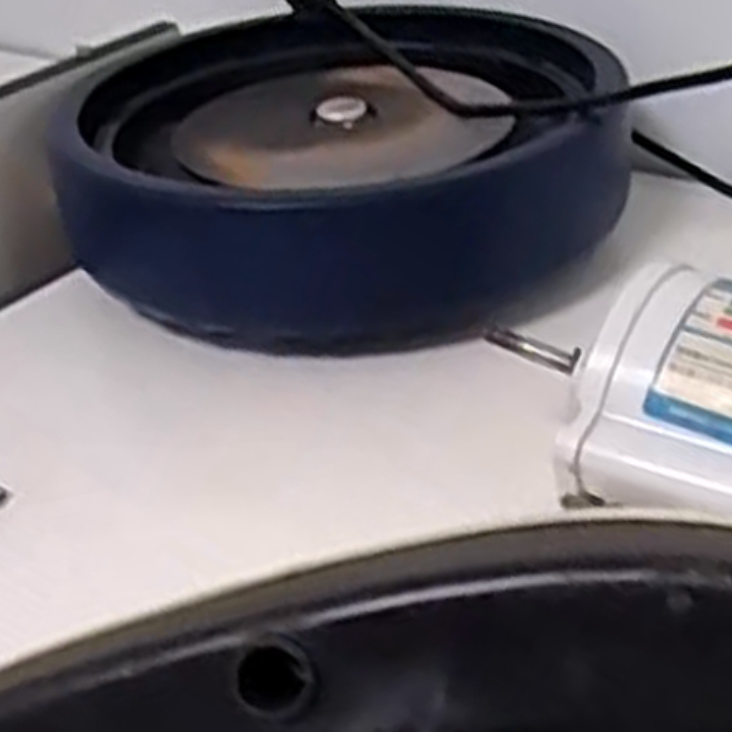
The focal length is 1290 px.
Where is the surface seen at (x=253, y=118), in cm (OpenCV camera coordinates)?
(-6.0, -13.4, 72.1)

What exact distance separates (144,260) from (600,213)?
0.762 ft

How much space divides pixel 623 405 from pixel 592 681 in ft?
0.868

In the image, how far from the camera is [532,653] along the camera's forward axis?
177mm

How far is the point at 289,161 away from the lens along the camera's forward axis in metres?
0.661

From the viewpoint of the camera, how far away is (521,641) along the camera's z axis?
0.177 metres

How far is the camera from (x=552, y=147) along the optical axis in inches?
24.26

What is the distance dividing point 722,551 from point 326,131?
1.799ft

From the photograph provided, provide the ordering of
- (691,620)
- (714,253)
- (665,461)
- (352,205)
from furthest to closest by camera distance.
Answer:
(714,253) → (352,205) → (665,461) → (691,620)

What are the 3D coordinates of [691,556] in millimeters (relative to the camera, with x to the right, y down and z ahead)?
(45, 26, 173)

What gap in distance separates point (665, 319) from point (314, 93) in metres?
0.358

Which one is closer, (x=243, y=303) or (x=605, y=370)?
(x=605, y=370)

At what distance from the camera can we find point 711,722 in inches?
6.65

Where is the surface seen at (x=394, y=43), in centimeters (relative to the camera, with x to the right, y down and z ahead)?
(1.7, -19.0, 78.3)

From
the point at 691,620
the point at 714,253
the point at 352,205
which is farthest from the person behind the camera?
the point at 714,253

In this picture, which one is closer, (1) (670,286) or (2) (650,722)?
(2) (650,722)

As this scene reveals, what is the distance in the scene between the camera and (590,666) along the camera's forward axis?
17.3 centimetres

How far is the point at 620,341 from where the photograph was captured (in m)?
0.441

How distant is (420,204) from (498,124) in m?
0.121

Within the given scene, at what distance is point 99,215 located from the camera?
2.178ft

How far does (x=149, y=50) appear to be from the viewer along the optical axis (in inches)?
31.63

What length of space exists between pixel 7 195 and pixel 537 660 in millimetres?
636
